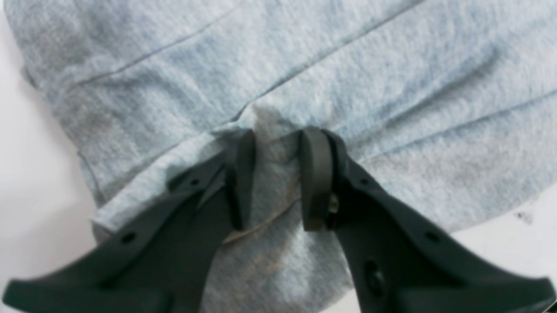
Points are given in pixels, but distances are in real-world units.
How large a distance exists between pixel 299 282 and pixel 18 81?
0.493ft

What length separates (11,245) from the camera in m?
0.113

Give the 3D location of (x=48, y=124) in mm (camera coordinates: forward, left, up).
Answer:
(98, 99, 15)

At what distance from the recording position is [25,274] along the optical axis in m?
0.117

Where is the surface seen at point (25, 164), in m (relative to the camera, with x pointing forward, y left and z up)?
(0.103, 0.114, -0.003)

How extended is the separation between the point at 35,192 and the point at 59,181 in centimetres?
1.4

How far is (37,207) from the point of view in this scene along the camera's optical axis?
0.108 m

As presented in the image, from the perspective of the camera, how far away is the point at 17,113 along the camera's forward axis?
0.097 meters

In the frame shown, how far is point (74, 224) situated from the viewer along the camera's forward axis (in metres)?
0.110

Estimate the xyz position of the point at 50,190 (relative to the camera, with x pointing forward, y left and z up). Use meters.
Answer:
(0.106, 0.106, -0.014)

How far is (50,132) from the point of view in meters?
0.099

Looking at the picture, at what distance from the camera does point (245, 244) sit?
113mm

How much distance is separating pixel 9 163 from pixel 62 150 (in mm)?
26

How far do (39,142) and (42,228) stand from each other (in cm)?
4.3

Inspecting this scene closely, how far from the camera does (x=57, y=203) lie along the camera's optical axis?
108 millimetres

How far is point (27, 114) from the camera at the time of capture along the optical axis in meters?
0.097
